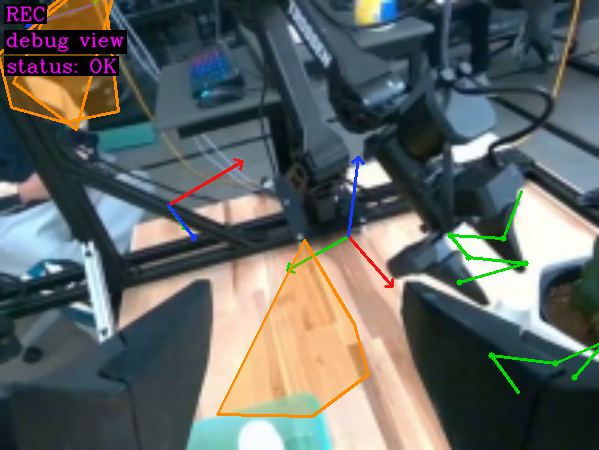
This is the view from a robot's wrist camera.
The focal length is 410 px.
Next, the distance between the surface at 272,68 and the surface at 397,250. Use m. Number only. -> 0.330
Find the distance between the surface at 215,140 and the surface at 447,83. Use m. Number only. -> 2.942
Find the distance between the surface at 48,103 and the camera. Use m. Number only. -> 1.449
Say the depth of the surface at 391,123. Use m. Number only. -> 0.428
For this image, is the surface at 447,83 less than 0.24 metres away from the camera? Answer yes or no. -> no
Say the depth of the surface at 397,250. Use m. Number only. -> 0.638
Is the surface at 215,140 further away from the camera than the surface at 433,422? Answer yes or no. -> yes
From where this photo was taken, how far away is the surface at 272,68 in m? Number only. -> 0.571
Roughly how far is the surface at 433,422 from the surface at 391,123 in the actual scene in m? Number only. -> 0.315
